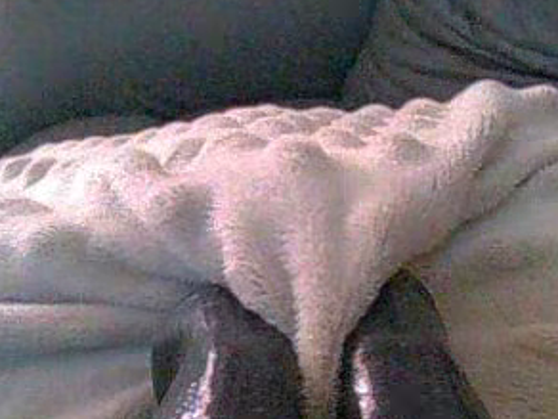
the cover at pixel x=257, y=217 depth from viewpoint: 3.6 inches.
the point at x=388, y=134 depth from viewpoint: 4.8 inches.
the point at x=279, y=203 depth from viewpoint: 3.7 inches.
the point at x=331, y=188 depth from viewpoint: 3.8 inches.
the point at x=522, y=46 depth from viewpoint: 33.7 inches.
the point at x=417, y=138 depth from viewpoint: 4.8 inches.
